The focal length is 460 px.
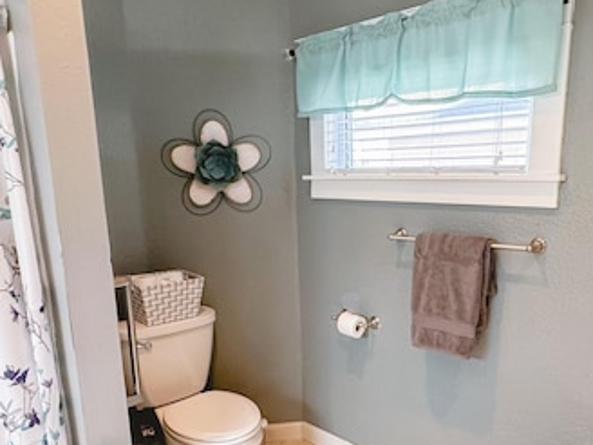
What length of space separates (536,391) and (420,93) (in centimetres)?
112

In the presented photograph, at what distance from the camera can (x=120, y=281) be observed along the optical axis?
6.41 ft

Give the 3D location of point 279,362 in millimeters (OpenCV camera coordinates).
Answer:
(-73, 738, 2368)

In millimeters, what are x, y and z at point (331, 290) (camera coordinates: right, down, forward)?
(181, 329, 2151)

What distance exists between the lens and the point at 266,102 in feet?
7.33

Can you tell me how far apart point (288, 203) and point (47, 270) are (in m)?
1.17

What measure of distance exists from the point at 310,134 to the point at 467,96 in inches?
32.6

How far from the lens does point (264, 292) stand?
2.32 meters

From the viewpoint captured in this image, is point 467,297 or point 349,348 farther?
point 349,348

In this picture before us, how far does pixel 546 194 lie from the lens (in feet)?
4.40

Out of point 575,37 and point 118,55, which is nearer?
point 575,37

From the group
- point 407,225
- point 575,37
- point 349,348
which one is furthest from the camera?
point 349,348

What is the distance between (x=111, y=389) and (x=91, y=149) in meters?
0.63

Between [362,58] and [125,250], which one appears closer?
[362,58]

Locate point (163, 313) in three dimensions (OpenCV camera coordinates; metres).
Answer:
(-0.52, 0.39, 2.00)

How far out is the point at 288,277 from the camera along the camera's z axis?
233cm

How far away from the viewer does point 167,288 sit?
1.99 m

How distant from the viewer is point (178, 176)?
2203mm

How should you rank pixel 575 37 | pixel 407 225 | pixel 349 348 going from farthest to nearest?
1. pixel 349 348
2. pixel 407 225
3. pixel 575 37

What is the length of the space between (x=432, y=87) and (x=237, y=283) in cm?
127

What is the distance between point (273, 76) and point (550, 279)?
1507mm

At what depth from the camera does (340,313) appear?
6.76 ft

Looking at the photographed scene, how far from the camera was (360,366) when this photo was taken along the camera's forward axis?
2.04m
